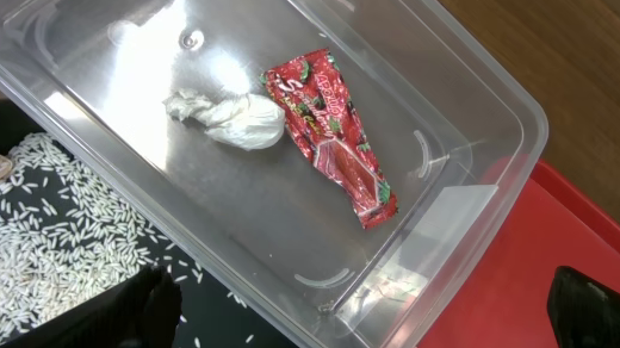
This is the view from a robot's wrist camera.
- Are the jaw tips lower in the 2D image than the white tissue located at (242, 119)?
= yes
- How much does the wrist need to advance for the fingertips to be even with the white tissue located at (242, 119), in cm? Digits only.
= 16
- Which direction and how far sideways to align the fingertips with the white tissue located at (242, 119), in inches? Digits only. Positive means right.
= -3
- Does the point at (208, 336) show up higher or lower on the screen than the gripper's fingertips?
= lower
